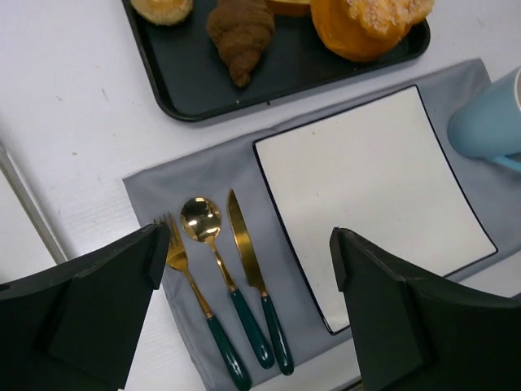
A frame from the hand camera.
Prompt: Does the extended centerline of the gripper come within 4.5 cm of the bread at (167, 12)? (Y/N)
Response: N.

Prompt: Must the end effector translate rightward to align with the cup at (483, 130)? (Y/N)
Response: Y.

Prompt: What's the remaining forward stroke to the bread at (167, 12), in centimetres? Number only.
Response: 29

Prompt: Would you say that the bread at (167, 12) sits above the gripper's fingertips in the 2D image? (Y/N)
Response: Y.

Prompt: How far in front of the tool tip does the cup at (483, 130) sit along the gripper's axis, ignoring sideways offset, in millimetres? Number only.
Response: 193

